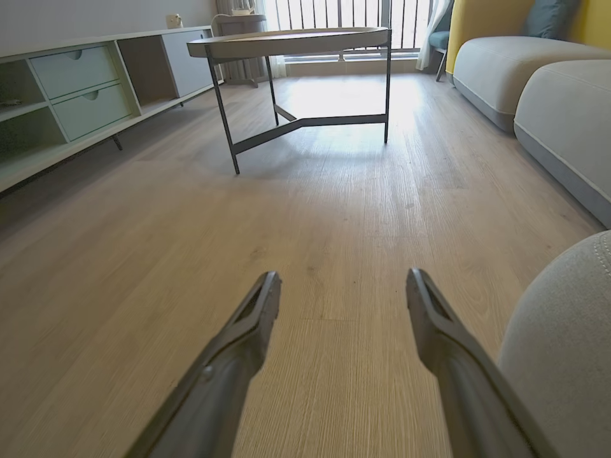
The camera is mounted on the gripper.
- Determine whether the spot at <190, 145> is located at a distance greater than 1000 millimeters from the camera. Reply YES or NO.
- YES.
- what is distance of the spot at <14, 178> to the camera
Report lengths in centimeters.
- 108.1 centimeters.
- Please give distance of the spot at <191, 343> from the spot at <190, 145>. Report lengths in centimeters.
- 127.0 centimeters.
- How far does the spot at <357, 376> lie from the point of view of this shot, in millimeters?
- 534 millimeters.
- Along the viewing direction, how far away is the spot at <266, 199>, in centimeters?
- 110.3 centimeters.
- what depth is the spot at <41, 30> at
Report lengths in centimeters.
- 140.3 centimeters.
